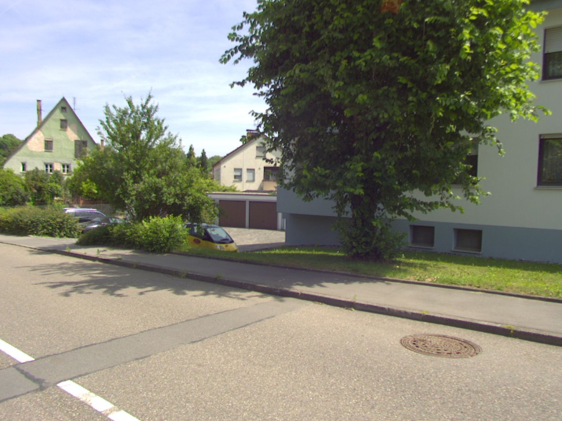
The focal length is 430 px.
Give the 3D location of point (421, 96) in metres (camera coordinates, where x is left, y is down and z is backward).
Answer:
(-2.51, -1.99, -7.72)

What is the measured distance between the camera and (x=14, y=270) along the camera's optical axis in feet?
27.5

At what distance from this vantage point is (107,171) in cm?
1345

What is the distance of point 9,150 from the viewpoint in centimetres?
4206

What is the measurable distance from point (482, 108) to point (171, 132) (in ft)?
35.1

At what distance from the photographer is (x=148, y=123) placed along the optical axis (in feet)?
47.5

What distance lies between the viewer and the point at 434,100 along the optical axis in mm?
7693

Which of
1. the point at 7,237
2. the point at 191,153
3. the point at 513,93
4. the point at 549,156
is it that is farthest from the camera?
the point at 7,237

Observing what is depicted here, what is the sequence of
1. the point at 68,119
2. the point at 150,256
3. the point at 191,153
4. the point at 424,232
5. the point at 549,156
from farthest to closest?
the point at 68,119, the point at 191,153, the point at 424,232, the point at 549,156, the point at 150,256

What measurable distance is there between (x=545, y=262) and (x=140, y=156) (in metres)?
11.9

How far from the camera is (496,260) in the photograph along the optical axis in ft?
30.2

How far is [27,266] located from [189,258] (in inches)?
136

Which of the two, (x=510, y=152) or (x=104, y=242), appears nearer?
(x=510, y=152)

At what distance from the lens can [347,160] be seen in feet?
32.1

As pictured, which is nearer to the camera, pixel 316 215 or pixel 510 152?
pixel 510 152

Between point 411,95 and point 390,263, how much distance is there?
9.96 feet

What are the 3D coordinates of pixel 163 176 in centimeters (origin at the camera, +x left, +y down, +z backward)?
(372, -105, -1326)

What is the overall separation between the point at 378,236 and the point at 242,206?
23399 mm

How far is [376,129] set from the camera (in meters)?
8.62

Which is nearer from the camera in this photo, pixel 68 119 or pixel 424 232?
pixel 424 232

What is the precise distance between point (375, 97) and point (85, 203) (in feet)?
135

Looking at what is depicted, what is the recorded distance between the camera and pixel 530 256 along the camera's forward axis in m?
10.5

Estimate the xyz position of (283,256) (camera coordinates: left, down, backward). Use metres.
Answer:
(-0.04, 0.94, -9.10)
